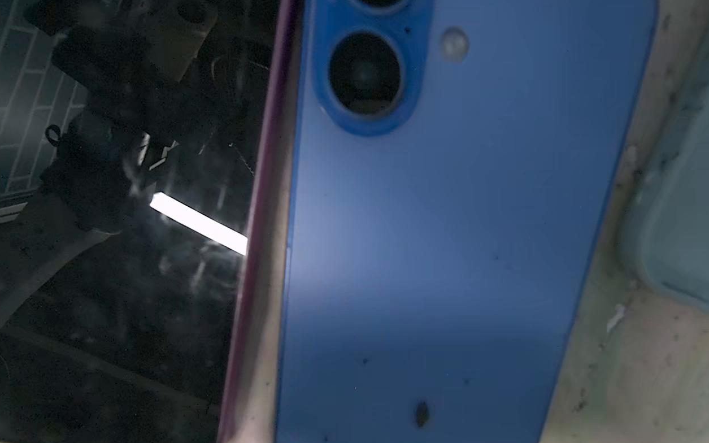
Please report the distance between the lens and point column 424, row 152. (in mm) Approx. 80 mm.
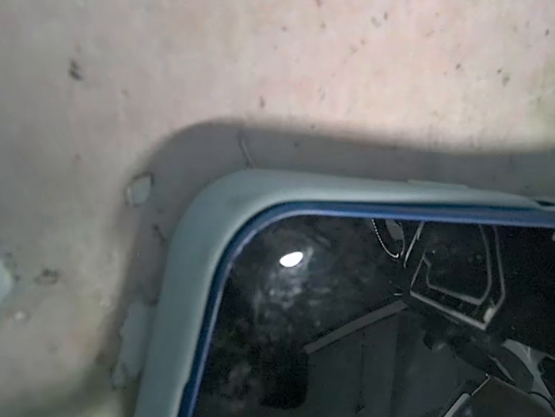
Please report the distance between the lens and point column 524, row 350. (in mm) Approx. 132 mm.
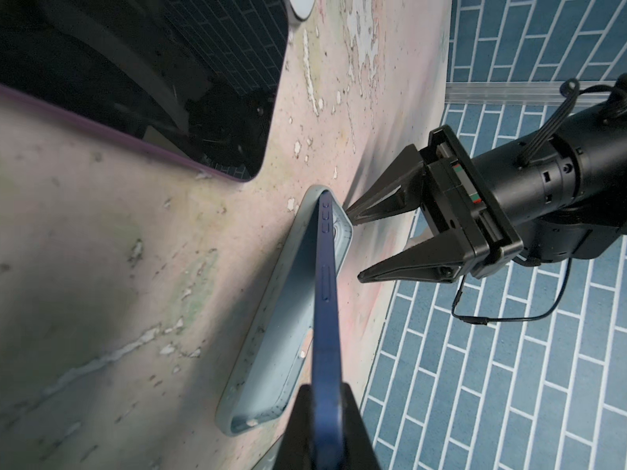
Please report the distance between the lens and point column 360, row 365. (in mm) Approx. 460 mm.
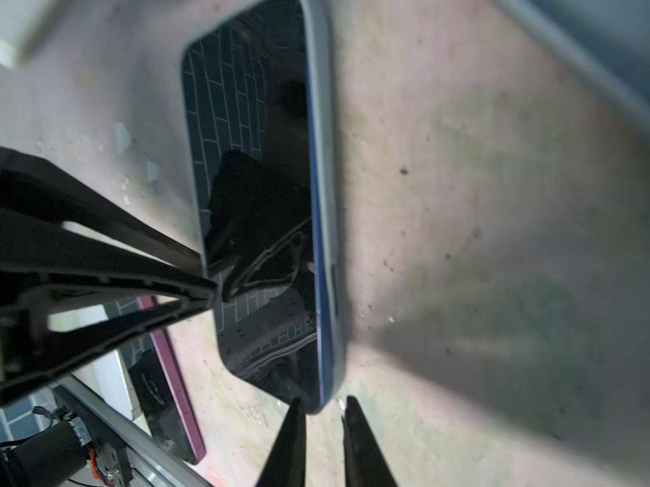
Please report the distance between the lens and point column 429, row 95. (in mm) Approx. 85 mm.
